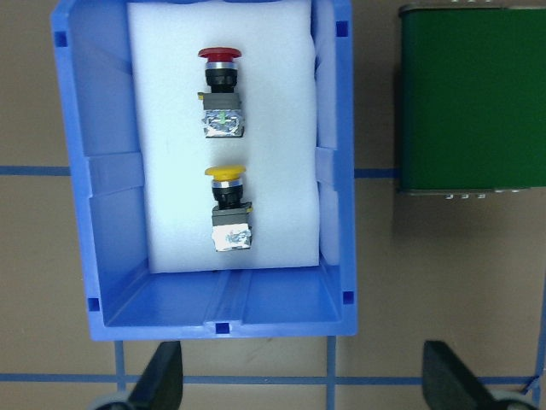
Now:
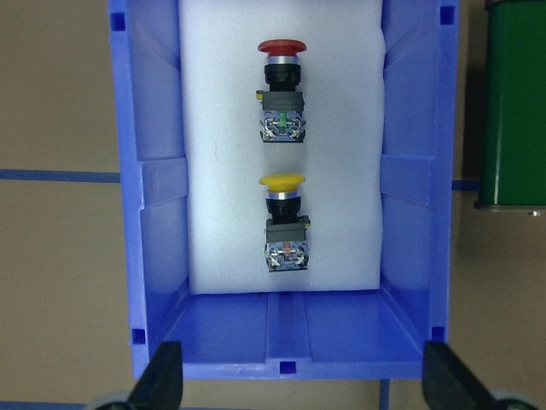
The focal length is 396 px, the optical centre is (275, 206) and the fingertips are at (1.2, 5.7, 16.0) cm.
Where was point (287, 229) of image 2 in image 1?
[231, 213]
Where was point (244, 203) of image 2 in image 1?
[196, 192]
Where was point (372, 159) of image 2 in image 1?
[307, 151]
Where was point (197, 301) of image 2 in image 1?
[156, 279]
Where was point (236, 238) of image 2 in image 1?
[189, 223]
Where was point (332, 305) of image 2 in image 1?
[274, 279]
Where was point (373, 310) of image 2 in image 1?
[309, 282]
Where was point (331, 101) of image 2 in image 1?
[269, 100]
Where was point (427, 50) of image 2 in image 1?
[332, 58]
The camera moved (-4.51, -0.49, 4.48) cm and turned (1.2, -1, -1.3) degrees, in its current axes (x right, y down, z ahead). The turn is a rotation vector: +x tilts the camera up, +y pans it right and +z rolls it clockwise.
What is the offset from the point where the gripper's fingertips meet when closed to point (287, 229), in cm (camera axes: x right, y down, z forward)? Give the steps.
Same point in image 1: (231, 213)
Lens distortion: small
Corrected for the turn = (231, 213) rotated by (-1.2, 1, 1.3) degrees = (238, 220)
Disparity in x = 238 - 287 = -49 px
Pixels from centre = 238 - 275 = -37 px
Depth = (focal length * move right - pixels from centre * move ahead) / disparity = (396 * (-4.51) - (-37) * 4.48) / (-49) = (-1785.96 - (-165.76)) / (-49) = -1620.2 / (-49) = 33.1 cm
Right of the camera = (x - centre x) * depth / focal length = (287 - 275) * 33.1 / 396 = 1.0 cm
Down from the camera = (y - centre y) * depth / focal length = (229 - 206) * 33.1 / 396 = 1.9 cm
Offset = (right, down, depth) - fingertips = (1.0, 1.9, 33.1) - (1.2, 5.7, 16.0) = (-0.2, -3.8, 17.1) cm
Would closing now pinch that exact spot? no
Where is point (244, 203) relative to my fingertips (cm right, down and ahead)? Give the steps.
Same point in image 1: (196, 192)
Lens distortion: small
Corrected for the turn = (196, 192) rotated by (-1.2, 1, 1.3) degrees = (203, 199)
Disparity in x = 203 - 244 = -41 px
Pixels from centre = 203 - 275 = -72 px
Depth = (focal length * move right - pixels from centre * move ahead) / disparity = (396 * (-4.51) - (-72) * 4.48) / (-41) = (-1785.96 - (-322.56)) / (-41) = -1463.4 / (-41) = 35.7 cm
Right of the camera = (x - centre x) * depth / focal length = (244 - 275) * 35.7 / 396 = -2.8 cm
Down from the camera = (y - centre y) * depth / focal length = (203 - 206) * 35.7 / 396 = -0.3 cm
Offset = (right, down, depth) - fingertips = (-2.8, -0.3, 35.7) - (1.2, 5.7, 16.0) = (-4.0, -6.0, 19.7) cm
Would closing now pinch that exact spot? no
